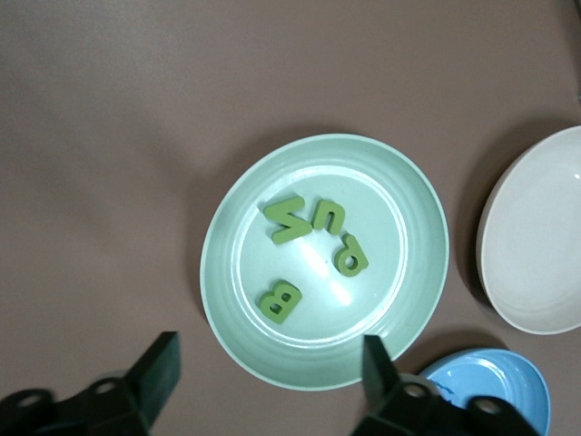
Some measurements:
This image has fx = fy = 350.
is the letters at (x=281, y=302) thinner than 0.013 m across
No
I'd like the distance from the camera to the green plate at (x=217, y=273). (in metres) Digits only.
0.249
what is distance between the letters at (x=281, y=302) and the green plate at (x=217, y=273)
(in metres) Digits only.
0.057
